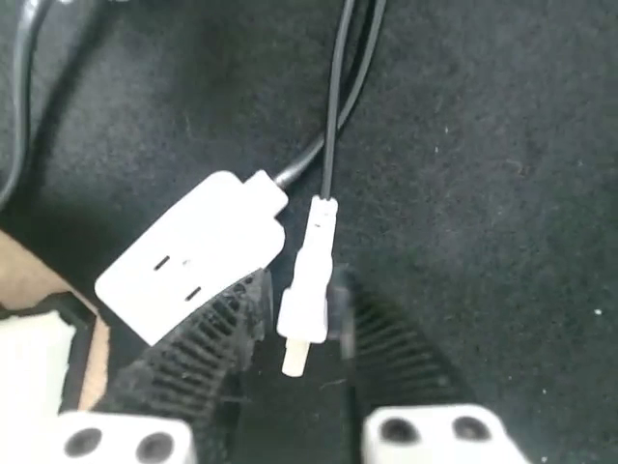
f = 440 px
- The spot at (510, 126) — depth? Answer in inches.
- 4.9 inches.
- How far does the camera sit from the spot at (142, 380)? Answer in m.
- 0.089 meters.
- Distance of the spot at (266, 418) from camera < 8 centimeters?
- Nope.
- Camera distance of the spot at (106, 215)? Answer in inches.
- 5.4 inches.
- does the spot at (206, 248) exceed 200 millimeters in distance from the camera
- Nope.
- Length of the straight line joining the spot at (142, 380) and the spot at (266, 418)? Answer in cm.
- 8.0 centimeters.
